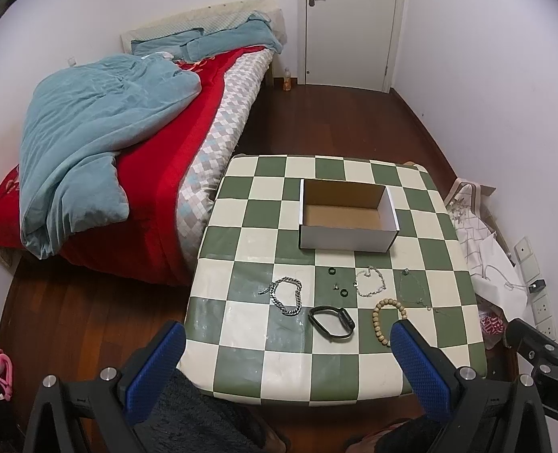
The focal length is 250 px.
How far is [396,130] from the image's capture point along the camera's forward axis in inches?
62.77

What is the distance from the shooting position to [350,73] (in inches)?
78.40

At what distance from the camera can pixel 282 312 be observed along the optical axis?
1.273 feet

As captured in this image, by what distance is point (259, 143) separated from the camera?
4.831 feet

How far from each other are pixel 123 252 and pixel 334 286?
0.582 meters

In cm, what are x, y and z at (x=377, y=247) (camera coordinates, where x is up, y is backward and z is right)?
(-3.8, -44.0, 18.8)

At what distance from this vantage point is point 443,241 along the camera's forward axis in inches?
18.20

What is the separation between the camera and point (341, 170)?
606 mm

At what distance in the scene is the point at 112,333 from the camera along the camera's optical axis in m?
0.758

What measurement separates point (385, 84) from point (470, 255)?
2.066 meters

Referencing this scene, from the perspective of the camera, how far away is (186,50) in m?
1.541

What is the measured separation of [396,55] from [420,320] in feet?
8.061

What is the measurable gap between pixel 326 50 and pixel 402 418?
8.583 ft

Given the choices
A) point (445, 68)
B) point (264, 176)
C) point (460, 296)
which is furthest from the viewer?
point (445, 68)

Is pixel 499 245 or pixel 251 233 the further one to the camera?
pixel 499 245

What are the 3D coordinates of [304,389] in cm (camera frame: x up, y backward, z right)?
(-24.3, -30.8, 3.7)

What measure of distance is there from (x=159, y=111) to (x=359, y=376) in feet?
2.901

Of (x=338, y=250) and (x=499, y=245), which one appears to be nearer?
(x=338, y=250)

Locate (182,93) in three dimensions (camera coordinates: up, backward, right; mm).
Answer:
(500, -765, -358)

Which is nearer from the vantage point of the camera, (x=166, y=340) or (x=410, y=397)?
(x=166, y=340)

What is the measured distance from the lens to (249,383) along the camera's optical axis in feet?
1.036

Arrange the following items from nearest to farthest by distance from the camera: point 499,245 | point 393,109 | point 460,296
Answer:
point 460,296, point 499,245, point 393,109

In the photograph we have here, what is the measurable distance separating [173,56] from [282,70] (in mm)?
1028
